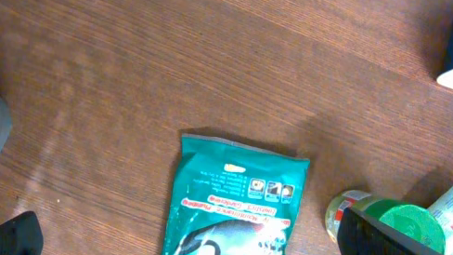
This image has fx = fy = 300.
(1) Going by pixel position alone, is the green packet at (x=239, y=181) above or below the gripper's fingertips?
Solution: above
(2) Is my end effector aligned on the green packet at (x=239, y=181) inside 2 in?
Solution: nope
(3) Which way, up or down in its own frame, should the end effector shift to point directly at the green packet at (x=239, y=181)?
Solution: down
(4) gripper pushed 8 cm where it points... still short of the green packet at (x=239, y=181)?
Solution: yep
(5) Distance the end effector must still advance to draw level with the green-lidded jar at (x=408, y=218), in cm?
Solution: about 12.4 cm
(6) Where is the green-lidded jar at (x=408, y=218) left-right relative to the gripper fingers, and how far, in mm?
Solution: right by 187 mm
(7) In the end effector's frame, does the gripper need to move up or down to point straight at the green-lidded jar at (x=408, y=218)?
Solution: down
